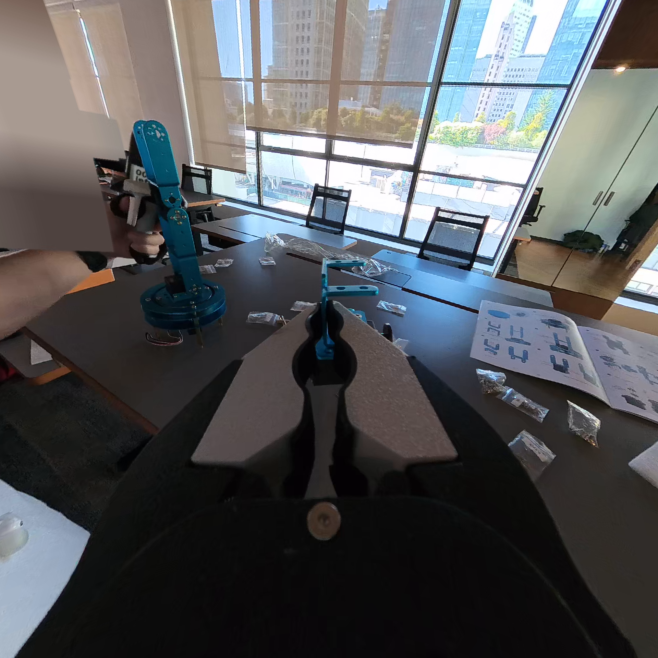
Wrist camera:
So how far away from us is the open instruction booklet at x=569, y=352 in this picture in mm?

Approximately 515 millimetres.

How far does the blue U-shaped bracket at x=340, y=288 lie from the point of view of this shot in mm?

Approximately 132 millimetres.

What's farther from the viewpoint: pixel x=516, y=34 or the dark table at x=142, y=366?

Pixel x=516, y=34.

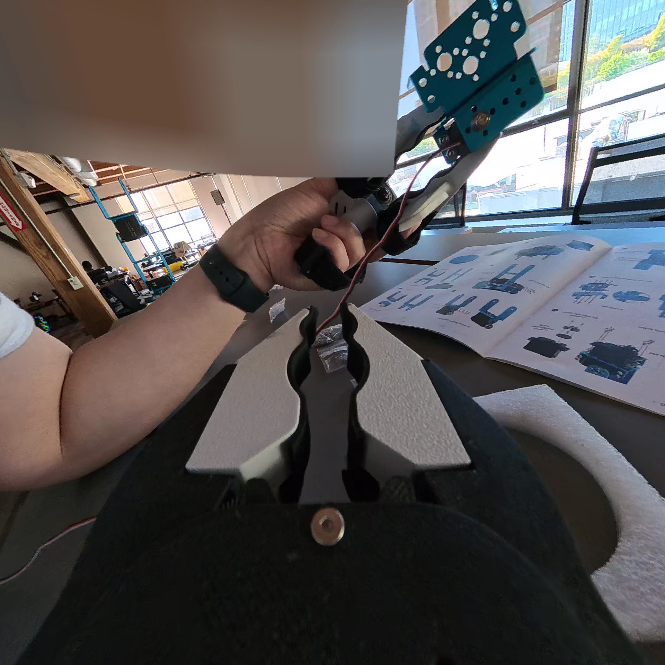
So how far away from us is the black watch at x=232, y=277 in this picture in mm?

Approximately 230 millimetres.

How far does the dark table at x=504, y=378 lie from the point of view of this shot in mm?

Approximately 220 millimetres.

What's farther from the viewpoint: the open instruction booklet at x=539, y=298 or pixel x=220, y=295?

The open instruction booklet at x=539, y=298.

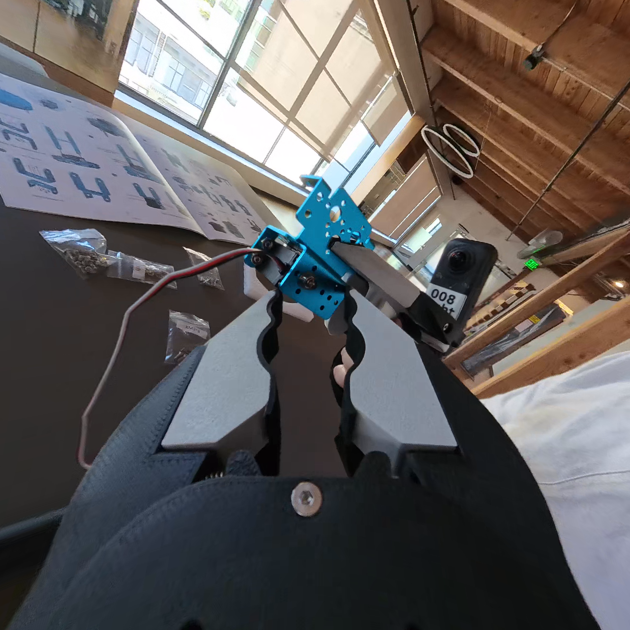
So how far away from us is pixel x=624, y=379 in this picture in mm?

Approximately 253 millimetres.

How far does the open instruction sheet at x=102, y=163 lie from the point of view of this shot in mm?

Approximately 347 millimetres.

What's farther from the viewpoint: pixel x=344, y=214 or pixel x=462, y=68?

Pixel x=462, y=68.

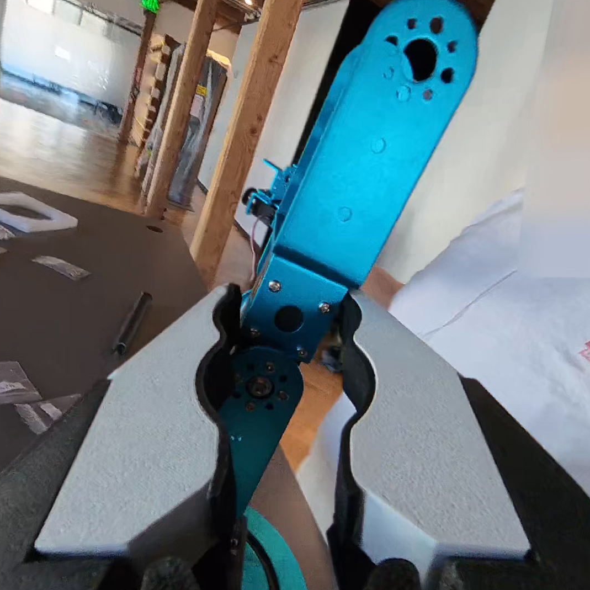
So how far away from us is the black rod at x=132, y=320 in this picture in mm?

Approximately 521 millimetres.

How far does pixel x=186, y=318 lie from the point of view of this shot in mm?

Approximately 114 millimetres.

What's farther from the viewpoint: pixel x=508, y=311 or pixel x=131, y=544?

Pixel x=508, y=311.

